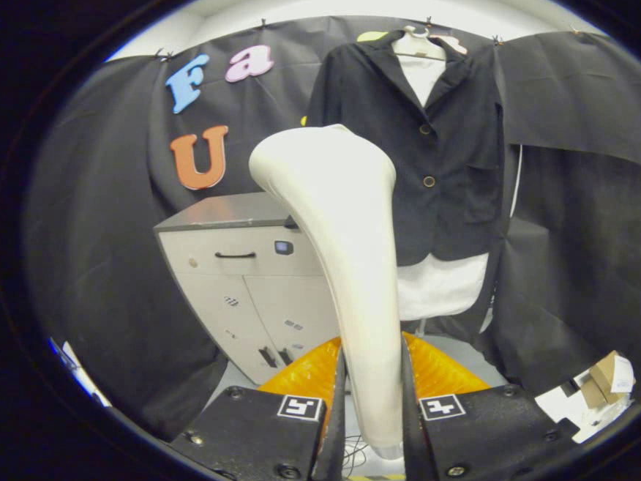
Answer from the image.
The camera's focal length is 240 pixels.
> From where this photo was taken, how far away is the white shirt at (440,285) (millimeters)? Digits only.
477
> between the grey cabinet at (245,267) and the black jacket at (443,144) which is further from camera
grey cabinet
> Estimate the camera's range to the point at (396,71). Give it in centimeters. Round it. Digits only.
34
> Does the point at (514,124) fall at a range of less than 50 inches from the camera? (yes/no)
Yes.
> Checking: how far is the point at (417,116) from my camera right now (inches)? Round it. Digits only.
15
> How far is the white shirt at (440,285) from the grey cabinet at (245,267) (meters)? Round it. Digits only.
0.46
